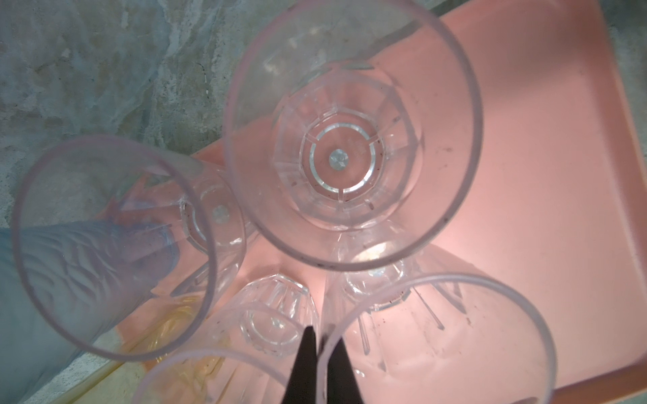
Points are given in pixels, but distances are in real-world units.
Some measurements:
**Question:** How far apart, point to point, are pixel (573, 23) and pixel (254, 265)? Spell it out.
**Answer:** Two hundred fifty-seven millimetres.

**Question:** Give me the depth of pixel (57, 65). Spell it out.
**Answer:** One hundred seventy-three millimetres.

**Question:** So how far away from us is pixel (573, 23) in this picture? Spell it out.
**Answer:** One hundred thirty-eight millimetres.

